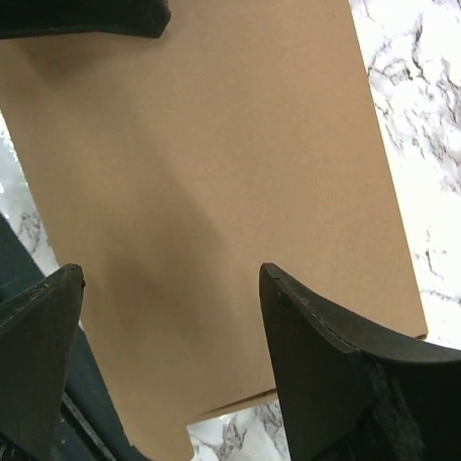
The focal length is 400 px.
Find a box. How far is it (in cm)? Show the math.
Pixel: (201, 153)
Edges: (59, 260), (382, 141)
Size in pixels = √((382 - 59)² + (260 - 141)²) = 344 px
Actual size ≈ 16.0 cm
Distance = focal length · actual size / size in pixels = 400 · 16.0 / 344 = 18.6 cm
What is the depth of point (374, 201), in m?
0.189
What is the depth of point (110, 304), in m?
0.184
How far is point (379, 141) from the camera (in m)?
0.186
